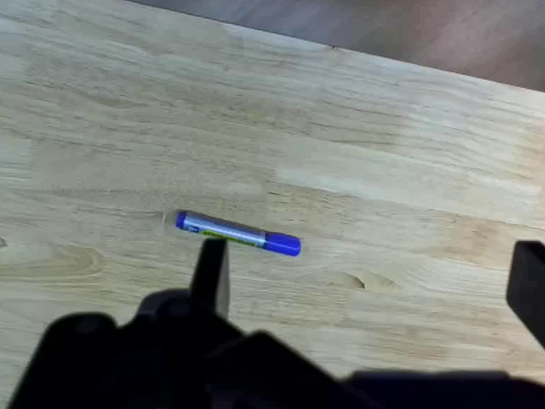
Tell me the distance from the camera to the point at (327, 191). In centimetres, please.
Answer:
53.0 cm
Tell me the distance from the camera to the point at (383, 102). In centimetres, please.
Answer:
50.3 cm
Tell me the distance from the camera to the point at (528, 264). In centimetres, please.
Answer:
14.9 cm
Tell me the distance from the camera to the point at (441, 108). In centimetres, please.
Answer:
50.9 cm
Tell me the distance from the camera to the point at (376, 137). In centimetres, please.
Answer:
51.4 cm
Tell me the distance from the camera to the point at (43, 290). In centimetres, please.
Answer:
54.4 cm
